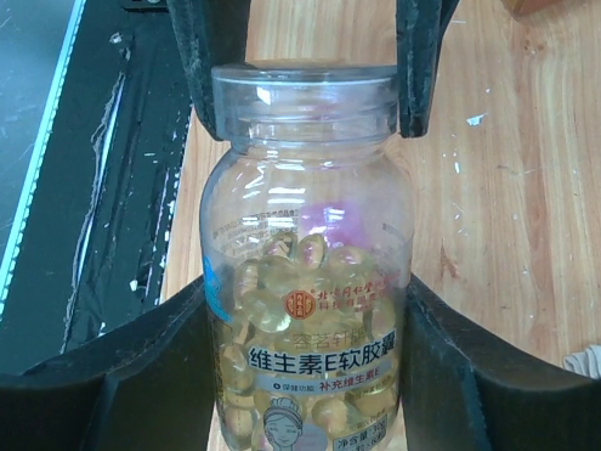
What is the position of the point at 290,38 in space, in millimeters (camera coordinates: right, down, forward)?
(-8, -158, 398)

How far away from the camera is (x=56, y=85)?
16.39 inches

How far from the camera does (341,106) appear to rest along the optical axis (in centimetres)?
8.7

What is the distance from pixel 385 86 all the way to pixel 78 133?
1.210ft

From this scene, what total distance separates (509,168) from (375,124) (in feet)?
0.92

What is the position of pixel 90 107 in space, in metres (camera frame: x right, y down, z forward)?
(-0.175, -0.099, 0.404)

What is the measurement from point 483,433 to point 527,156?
12.57 inches

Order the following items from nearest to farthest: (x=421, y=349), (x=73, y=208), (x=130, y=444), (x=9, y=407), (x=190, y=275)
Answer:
(x=9, y=407), (x=130, y=444), (x=421, y=349), (x=190, y=275), (x=73, y=208)

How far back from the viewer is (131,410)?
0.08 meters

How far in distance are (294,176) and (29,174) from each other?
37.2 centimetres

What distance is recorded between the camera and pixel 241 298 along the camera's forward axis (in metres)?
0.10

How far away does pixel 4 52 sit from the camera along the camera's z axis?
0.44 metres

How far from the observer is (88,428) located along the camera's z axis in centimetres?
6.4

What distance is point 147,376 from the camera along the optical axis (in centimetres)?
8.4

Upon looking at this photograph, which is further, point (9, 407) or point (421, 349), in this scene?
point (421, 349)

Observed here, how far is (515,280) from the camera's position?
0.31m

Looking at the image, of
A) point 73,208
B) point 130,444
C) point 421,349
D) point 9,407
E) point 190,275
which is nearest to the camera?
point 9,407

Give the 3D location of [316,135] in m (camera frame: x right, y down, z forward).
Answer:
(0.003, -0.017, 0.089)

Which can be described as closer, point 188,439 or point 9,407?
point 9,407

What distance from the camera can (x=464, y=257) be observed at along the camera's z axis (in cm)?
32.0

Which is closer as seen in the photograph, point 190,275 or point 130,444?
point 130,444

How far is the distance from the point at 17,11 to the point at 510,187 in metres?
0.46
